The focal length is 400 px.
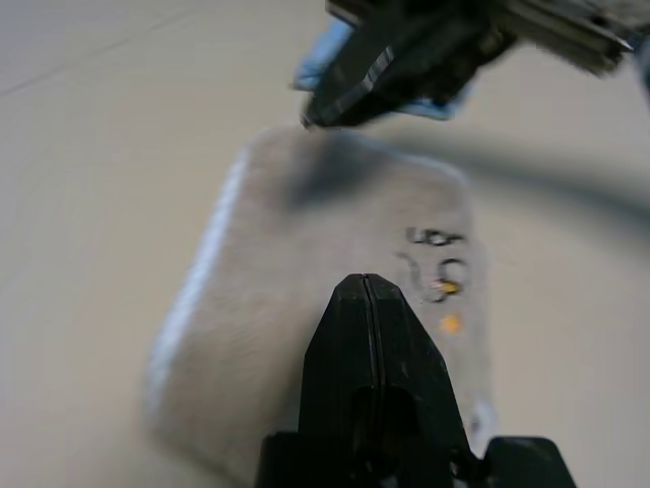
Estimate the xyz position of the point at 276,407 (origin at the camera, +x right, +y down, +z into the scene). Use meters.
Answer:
(-0.020, 0.066, 0.166)

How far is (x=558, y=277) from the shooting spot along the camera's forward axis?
0.235 metres

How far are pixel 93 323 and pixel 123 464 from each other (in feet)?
0.234

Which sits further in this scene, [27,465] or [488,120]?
[488,120]

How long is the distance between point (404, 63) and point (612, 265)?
0.650ft

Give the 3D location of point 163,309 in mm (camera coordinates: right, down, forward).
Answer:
(-82, 31, 201)

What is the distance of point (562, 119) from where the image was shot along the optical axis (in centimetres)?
37.6

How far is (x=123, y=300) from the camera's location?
204 mm

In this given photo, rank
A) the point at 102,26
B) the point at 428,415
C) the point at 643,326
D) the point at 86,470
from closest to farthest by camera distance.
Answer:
the point at 428,415, the point at 86,470, the point at 643,326, the point at 102,26

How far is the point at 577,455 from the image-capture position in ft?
0.542

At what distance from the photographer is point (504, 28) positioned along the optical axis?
5.94 inches

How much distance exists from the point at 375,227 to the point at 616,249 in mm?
159

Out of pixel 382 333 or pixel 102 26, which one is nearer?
pixel 382 333

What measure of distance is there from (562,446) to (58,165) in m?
0.341

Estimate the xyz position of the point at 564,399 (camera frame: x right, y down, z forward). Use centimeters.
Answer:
(11.0, 6.9, 18.2)

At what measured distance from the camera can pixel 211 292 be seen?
0.206 m

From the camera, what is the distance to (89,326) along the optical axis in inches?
7.56

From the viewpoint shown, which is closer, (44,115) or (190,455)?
(190,455)

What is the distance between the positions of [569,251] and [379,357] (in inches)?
8.84

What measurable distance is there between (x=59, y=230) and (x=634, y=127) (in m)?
0.485

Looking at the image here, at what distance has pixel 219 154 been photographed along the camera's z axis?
0.298 metres

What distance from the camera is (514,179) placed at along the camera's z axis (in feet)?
0.989

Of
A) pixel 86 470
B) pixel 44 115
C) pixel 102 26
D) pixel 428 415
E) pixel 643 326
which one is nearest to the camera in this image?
pixel 428 415
